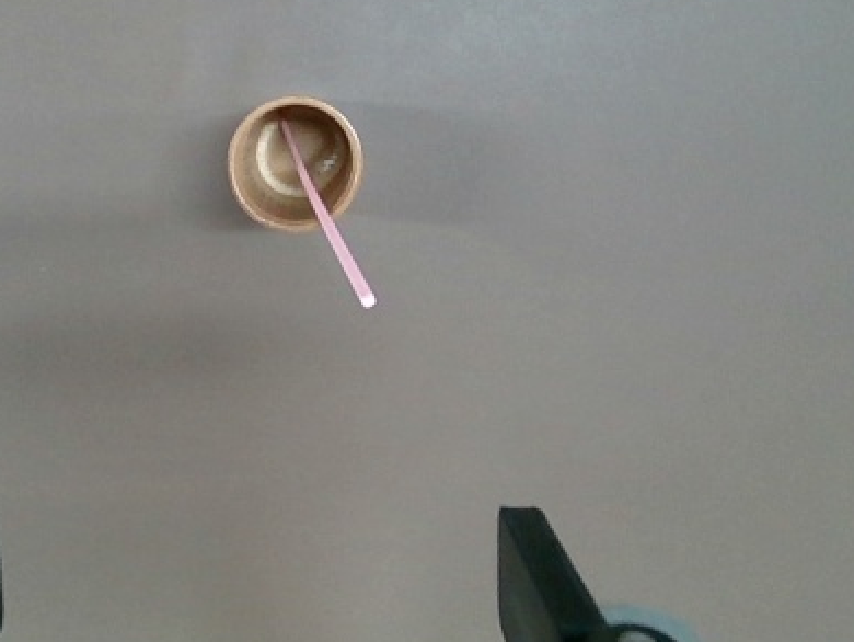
Along the camera's viewing axis, the orange-brown cup is 59.3 cm out.
From the hand camera's perspective, the orange-brown cup is offset from the gripper centerline by 3.9 cm up.
